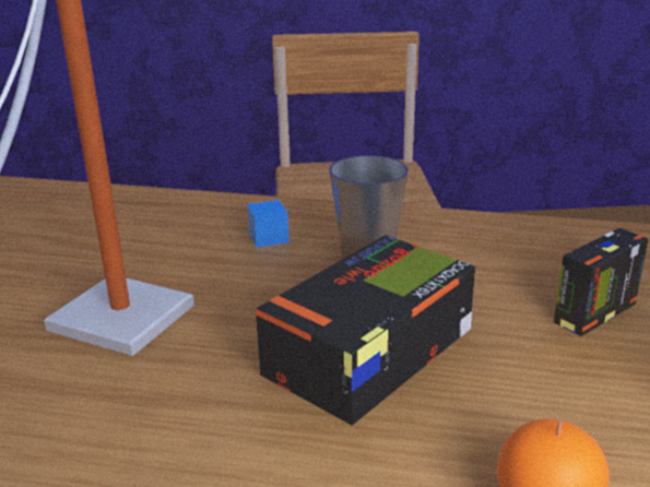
Along the viewing direction, how far away is the block @ (268, 223) in cm? Round it. Just the number.
80
the depth at the spot at pixel (534, 485) in cm? Round it. Just the number.
43
Which would the camera see as farther away: the spot at pixel (31, 218) or the box @ (364, 325)?
spot at pixel (31, 218)
How far off is the spot at pixel (310, 310) from whoever took this picture in cm? Round it. Just the number.
57
The spot at pixel (77, 104) is how far from the camera in cm? Round it. Just the number.
59
How far does the box @ (364, 325) sit from the spot at pixel (77, 104) in cm? Round it. Just the number.
28
depth check: the spot at pixel (569, 325) vs the spot at pixel (556, 447), which is farther
spot at pixel (569, 325)
Camera-to-spot at pixel (533, 462) range in cm? Round it. Just the number.
43
